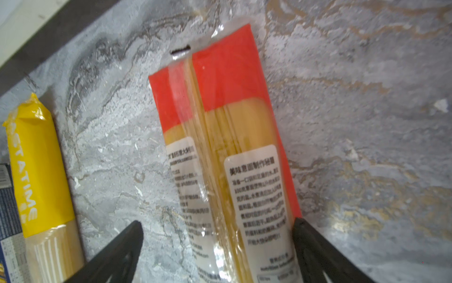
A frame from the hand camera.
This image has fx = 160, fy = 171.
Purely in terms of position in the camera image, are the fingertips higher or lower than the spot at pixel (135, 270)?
higher
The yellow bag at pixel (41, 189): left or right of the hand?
left
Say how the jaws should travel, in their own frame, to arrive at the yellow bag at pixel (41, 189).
left 0.199 m / down 0.043 m / forward 0.078 m
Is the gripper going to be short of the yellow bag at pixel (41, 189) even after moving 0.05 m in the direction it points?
yes
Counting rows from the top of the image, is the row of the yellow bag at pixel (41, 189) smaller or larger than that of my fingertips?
smaller
